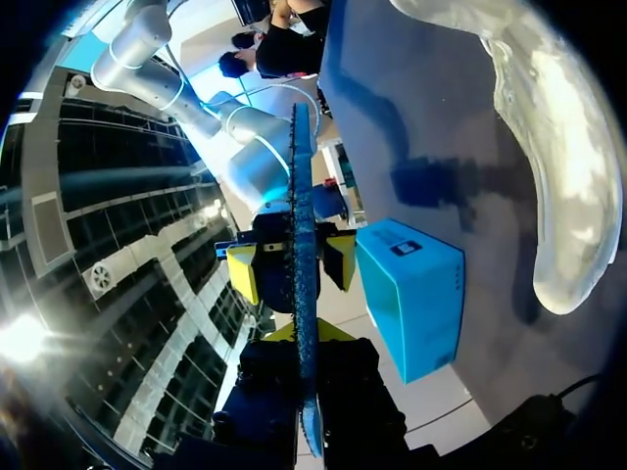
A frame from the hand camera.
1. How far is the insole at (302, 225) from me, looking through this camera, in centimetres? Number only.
6.9
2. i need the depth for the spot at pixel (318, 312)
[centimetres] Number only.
247.4
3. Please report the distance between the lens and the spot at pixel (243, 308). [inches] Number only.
256.3
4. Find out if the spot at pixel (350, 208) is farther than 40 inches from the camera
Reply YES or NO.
YES
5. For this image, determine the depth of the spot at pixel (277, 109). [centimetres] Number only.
170.4
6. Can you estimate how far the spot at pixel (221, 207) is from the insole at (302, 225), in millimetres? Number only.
7141
